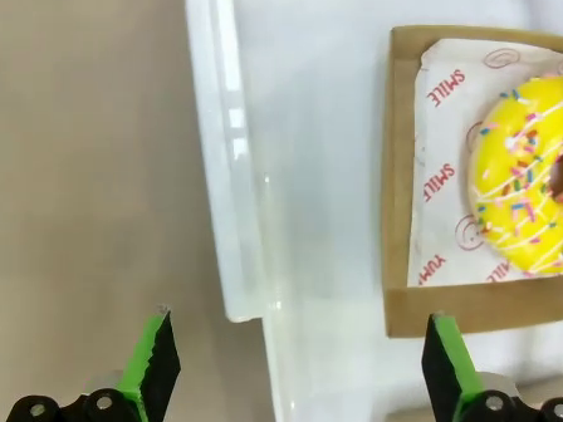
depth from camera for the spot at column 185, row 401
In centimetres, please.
24.1 cm
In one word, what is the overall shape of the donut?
Round
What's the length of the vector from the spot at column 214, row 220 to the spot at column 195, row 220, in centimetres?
3.1 cm
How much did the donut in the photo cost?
Can't tell from the photo
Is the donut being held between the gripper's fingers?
No, it isn't
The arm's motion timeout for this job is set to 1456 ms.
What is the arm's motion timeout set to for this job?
1456 ms
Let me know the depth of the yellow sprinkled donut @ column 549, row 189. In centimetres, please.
17.6 cm
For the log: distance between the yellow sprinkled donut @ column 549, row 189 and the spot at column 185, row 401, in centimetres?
21.7 cm
